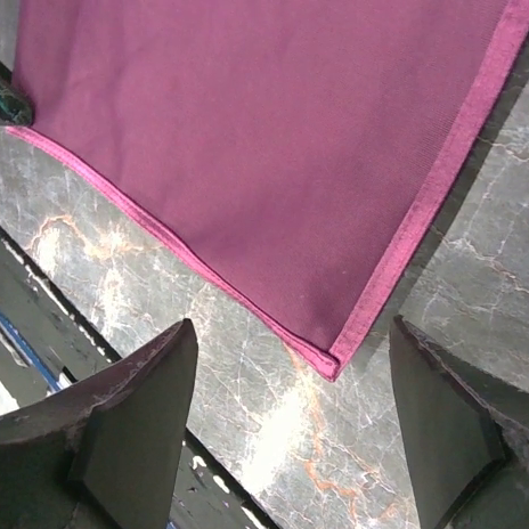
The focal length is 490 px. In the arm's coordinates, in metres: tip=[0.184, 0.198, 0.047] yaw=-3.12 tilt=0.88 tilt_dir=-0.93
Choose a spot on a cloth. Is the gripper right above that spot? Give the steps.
Cloth: at (268, 122)
Going straight down, the gripper lands at: (351, 304)
Gap right in the image: about -0.040 m
Gap up in the image: about 0.066 m
Image right, in the arm's axes = (cos(yaw), sin(yaw)) = (cos(-3.12), sin(-3.12)) = (-1.000, -0.022)
Image up, in the arm's axes = (-sin(yaw), cos(yaw)) = (0.022, -1.000)
Move = gap right * image right + gap up * image up = -0.040 * (-1.000, -0.022) + 0.066 * (0.022, -1.000) = (0.041, -0.065) m
Goal = tip + move = (0.184, 0.198) + (0.041, -0.065) = (0.225, 0.133) m
Distance to move = sqrt(0.041^2 + (-0.065)^2) = 0.077 m
Lined up (within 0.02 m)? 0.077 >= 0.02, so no
